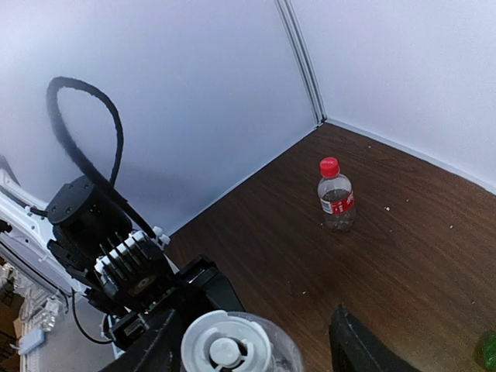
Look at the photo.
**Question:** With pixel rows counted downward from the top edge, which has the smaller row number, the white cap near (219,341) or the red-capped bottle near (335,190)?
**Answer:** The red-capped bottle.

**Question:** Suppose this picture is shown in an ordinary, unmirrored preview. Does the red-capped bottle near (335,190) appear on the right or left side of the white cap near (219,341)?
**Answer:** Right.

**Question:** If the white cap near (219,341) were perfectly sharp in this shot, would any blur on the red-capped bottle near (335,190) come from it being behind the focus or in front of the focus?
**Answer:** Behind the focus.

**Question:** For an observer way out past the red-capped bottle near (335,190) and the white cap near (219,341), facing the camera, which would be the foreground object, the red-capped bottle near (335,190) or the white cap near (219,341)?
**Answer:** The red-capped bottle.

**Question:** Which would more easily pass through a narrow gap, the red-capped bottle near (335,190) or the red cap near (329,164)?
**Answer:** The red cap.

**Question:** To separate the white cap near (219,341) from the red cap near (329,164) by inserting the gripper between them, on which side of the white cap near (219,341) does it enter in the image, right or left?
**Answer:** Right.

